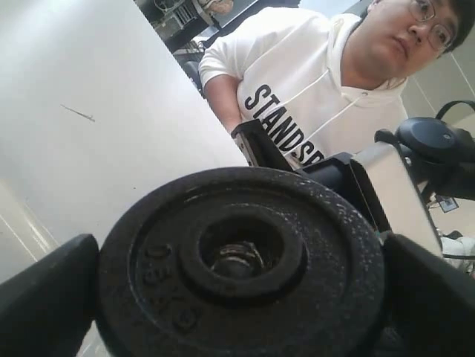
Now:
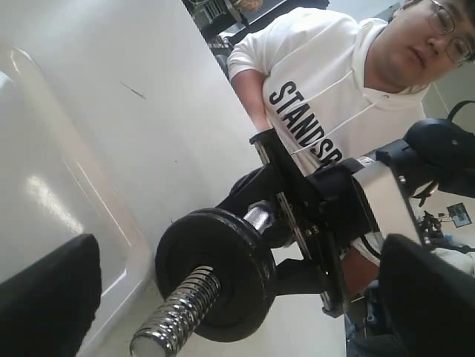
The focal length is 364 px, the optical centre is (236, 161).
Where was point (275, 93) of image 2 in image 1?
[250, 98]
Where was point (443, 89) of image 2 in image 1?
[419, 78]
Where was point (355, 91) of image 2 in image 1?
[332, 91]
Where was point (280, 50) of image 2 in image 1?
[252, 53]
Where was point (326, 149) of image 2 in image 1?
[307, 152]
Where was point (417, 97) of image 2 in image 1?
[395, 92]
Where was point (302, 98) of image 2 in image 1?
[278, 101]
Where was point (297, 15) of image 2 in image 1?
[266, 16]
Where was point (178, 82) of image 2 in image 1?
[137, 98]
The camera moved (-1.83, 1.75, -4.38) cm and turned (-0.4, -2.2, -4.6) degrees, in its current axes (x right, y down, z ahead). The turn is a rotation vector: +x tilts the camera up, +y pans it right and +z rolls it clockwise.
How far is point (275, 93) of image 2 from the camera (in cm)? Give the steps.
In image 1: (250, 98)
Lens distortion: small
With the camera's turn undone = (250, 98) rotated by (0.4, 2.2, 4.6) degrees = (269, 97)
Parallax in x = 269 − 275 = -6 px, too small to triangulate
Depth ≈ 88.2 cm
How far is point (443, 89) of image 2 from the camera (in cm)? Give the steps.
In image 1: (419, 78)
Lens distortion: small
With the camera's turn undone = (419, 78) rotated by (0.4, 2.2, 4.6) degrees = (444, 89)
Parallax in x = 444 − 443 = 1 px, too small to triangulate
Depth ≈ 432.1 cm
